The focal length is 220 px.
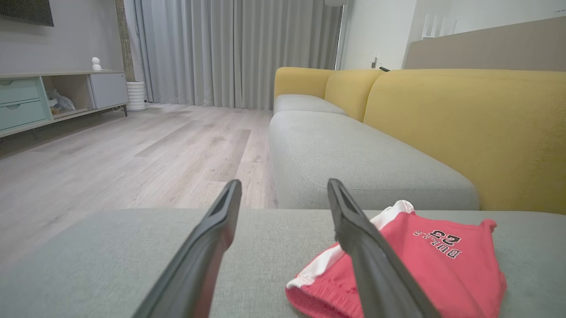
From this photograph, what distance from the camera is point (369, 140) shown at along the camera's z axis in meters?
0.881

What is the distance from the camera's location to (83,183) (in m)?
1.074

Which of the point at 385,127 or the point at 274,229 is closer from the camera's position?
the point at 274,229

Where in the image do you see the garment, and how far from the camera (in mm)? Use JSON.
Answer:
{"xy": [425, 261], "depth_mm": 249}

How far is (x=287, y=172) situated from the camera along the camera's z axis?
2.402 ft

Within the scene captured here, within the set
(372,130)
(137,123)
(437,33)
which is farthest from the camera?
(137,123)

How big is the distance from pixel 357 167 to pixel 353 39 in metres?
2.599

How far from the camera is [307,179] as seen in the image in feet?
1.955

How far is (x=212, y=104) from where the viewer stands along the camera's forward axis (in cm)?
339.8

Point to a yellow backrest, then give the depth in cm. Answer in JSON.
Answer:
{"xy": [464, 128], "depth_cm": 73.8}

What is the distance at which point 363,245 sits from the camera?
2.86 inches

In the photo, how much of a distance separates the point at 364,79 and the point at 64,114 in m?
2.413

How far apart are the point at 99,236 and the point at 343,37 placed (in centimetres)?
345.9

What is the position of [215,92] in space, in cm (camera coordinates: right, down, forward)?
(-104.3, -117.6, 333.6)

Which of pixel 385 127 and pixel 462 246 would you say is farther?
pixel 385 127

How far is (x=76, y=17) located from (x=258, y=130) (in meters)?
2.069

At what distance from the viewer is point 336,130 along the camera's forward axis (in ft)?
3.186

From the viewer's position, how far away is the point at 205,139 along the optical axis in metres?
1.876

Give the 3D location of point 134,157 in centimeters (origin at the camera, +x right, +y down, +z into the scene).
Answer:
(-98.4, -7.3, 141.2)
